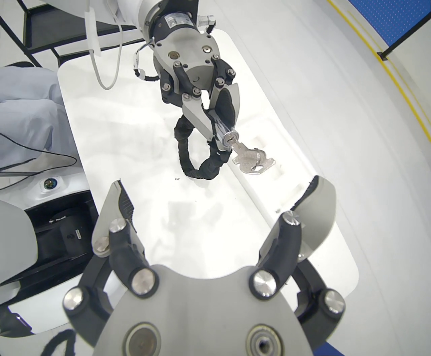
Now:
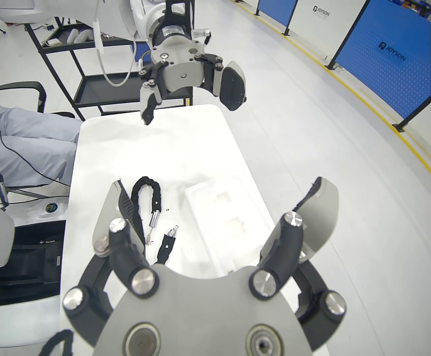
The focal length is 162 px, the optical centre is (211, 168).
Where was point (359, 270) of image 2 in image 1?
[344, 192]
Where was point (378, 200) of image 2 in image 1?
[361, 130]
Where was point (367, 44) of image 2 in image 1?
out of view
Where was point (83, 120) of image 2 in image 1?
[41, 67]
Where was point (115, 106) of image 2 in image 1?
[71, 46]
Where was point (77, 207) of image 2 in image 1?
[99, 177]
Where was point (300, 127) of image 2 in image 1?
[293, 57]
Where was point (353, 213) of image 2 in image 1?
[341, 144]
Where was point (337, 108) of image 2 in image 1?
[327, 34]
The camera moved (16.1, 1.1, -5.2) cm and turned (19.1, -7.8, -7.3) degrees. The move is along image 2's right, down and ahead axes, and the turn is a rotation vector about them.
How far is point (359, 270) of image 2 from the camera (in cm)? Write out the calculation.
In image 1: (344, 192)
Lens distortion: too large to triangulate
Depth by eye ≈ 96.9 cm
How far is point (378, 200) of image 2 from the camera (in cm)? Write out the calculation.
In image 1: (361, 130)
Lens distortion: too large to triangulate
Depth by eye ≈ 128.1 cm
